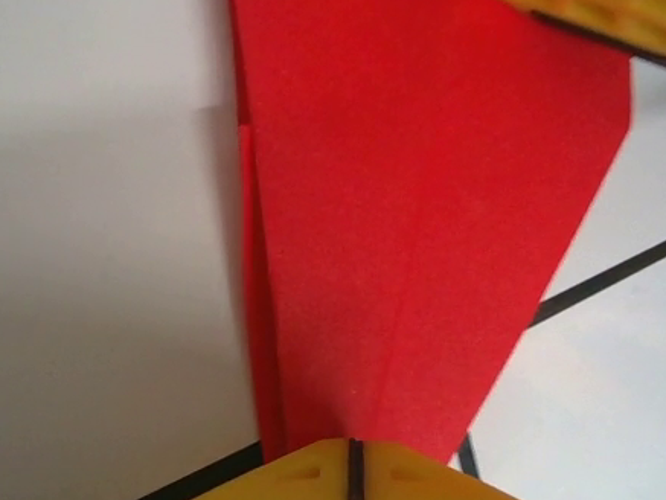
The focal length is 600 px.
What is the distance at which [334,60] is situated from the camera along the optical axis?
3.92 inches

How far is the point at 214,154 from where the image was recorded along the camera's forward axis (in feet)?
0.30

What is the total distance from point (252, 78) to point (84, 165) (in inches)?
1.12

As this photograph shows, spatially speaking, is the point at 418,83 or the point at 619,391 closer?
the point at 418,83

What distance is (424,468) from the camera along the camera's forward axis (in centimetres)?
8.0

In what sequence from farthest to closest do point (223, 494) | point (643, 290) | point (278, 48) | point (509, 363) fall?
point (643, 290) → point (509, 363) → point (278, 48) → point (223, 494)

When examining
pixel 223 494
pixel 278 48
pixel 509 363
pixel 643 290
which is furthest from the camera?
pixel 643 290

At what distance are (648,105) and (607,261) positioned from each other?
4.0 cm

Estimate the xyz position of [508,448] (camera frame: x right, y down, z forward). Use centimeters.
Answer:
(3.5, 4.0, 12.0)

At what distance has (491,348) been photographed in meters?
0.12

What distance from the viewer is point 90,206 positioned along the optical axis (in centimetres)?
8.3

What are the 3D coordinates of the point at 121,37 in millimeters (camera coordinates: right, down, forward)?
(-30, -30, 85)

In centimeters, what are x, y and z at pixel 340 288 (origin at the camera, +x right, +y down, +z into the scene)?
(0.1, 0.6, 10.1)

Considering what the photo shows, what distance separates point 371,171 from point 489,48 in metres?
0.04

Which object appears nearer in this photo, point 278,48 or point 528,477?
point 278,48

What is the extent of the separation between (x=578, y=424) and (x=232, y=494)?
0.284 feet

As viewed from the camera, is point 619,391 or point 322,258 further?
point 619,391

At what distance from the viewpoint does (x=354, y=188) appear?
0.332 ft

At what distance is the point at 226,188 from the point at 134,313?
0.89 inches

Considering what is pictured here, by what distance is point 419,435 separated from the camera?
109 mm

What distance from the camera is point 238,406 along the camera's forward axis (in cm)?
9.3

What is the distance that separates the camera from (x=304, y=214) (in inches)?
3.84
